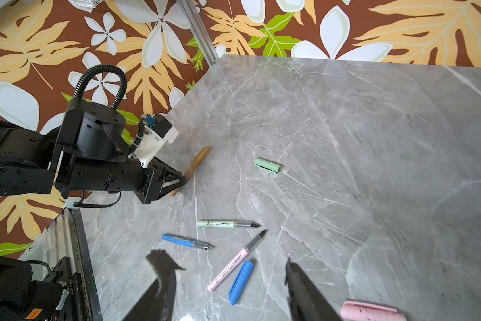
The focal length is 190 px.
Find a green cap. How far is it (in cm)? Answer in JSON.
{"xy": [268, 165], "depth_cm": 36.4}
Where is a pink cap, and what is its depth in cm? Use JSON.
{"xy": [375, 316], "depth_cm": 20.3}
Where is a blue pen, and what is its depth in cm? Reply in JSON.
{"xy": [187, 240], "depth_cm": 35.3}
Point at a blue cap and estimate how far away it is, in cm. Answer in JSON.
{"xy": [241, 282], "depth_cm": 27.6}
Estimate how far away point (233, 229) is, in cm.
33.8
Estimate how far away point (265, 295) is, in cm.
26.5
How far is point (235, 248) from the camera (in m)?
0.32
